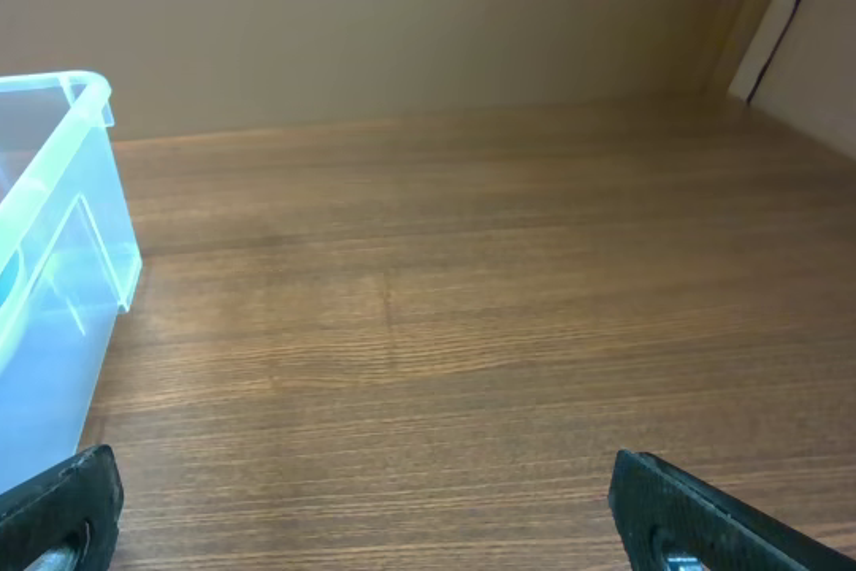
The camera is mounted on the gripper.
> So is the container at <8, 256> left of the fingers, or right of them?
left
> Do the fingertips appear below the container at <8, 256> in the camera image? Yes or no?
yes
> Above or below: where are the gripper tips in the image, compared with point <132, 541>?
above
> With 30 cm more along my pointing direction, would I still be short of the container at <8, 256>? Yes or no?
no
